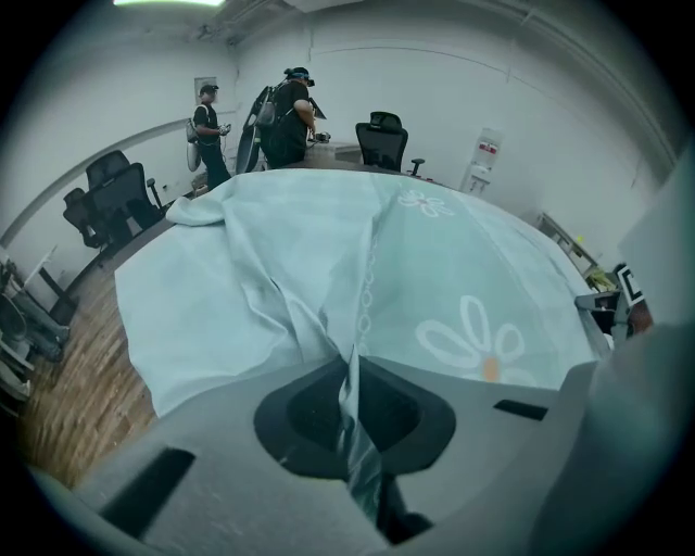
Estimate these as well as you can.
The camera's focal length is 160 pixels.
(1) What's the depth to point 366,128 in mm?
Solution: 1161 mm
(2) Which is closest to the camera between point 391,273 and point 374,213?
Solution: Point 391,273
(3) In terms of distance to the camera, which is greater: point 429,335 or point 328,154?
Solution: Point 328,154
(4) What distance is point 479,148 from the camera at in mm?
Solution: 1274 mm
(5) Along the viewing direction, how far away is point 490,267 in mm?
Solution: 221 mm
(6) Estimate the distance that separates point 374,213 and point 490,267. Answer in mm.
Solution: 219 mm
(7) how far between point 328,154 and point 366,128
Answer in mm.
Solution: 423 mm
